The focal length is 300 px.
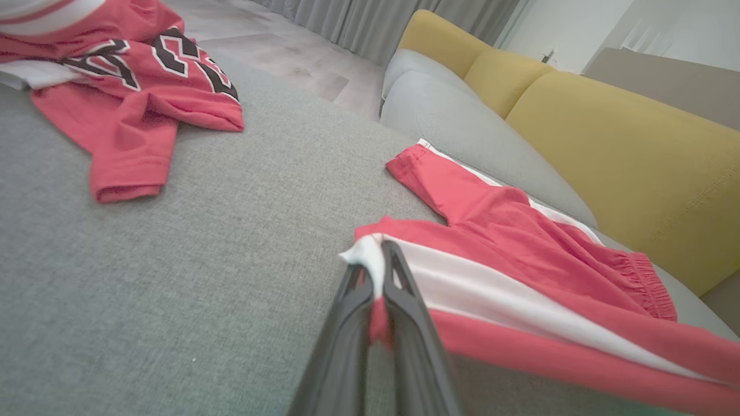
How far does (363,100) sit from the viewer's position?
200.5 centimetres

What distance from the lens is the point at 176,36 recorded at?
0.272m

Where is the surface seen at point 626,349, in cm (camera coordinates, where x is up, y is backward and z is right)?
(-6.3, -12.5, 11.4)

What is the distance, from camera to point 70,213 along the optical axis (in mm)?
147

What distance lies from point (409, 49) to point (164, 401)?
2962 millimetres

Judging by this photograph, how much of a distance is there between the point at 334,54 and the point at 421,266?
10.229 ft

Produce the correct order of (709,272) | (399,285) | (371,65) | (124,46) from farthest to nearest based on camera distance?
1. (371,65)
2. (709,272)
3. (124,46)
4. (399,285)

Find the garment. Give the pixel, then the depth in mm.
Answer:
[537, 325], 116 mm

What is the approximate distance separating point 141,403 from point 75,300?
0.174 ft

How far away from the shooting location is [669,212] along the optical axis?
2.182 feet

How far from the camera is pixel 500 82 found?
1.888 m

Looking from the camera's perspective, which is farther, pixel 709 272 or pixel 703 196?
pixel 709 272

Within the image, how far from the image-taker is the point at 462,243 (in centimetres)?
21.4

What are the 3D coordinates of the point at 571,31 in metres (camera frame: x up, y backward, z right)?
(1.160, -1.976, 1.324)

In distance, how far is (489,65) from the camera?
2.210 meters

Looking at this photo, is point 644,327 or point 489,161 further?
point 489,161

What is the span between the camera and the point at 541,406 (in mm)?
172

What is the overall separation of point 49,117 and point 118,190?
0.082 m
